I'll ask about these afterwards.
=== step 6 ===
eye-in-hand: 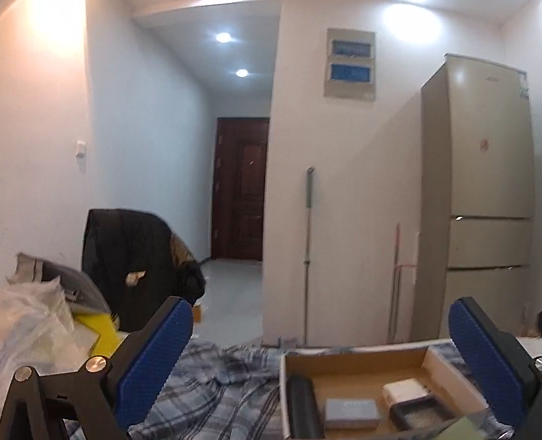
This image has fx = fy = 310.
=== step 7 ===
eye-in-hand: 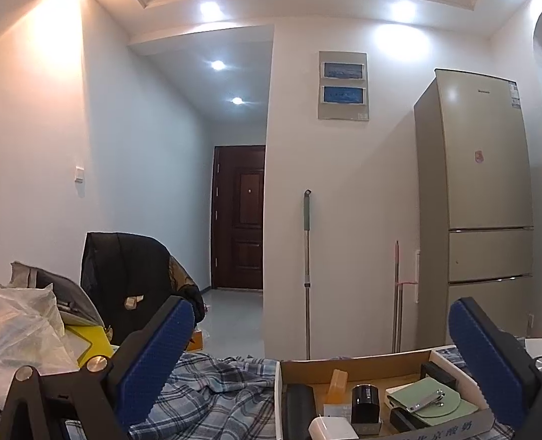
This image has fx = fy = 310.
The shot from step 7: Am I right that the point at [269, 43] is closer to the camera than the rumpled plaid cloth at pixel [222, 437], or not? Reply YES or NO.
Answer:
NO.
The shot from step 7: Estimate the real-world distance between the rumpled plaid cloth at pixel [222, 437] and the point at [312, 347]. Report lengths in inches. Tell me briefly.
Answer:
Around 64.6 inches.
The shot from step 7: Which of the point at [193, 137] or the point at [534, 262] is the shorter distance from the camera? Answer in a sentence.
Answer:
The point at [534, 262] is the nearer one.
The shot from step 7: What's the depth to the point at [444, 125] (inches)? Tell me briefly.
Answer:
Maybe 49.3 inches.
